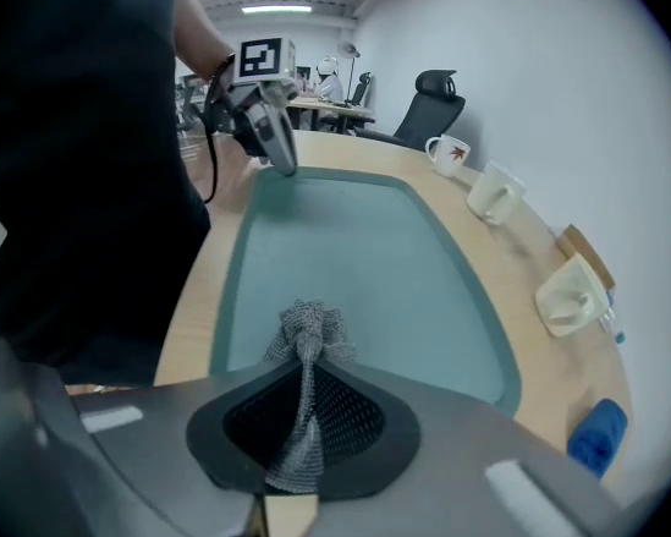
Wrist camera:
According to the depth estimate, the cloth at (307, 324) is 11.7 centimetres from the camera.
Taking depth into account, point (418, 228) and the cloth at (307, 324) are 19.9 centimetres apart.
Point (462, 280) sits 19.0 centimetres from the camera.
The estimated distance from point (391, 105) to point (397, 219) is 230.7 centimetres.
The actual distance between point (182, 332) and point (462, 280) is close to 27.0 centimetres.
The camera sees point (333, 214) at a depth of 22.0 centimetres.
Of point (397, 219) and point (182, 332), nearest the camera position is point (182, 332).
